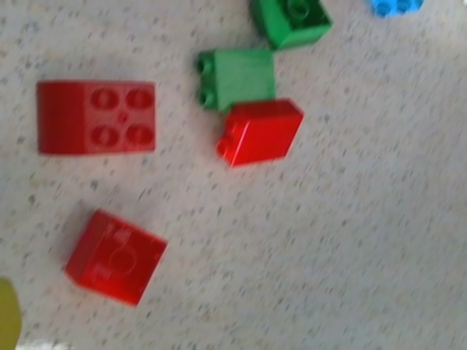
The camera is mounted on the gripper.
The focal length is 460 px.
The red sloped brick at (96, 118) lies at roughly 19.5 centimeters from the camera.
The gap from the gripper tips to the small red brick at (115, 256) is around 12.2 centimeters.
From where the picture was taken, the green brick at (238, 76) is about 24.1 centimeters away.
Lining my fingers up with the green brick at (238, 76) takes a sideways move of 0.4 centimeters to the left.
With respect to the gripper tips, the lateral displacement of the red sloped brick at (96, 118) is 6.3 centimeters to the left.
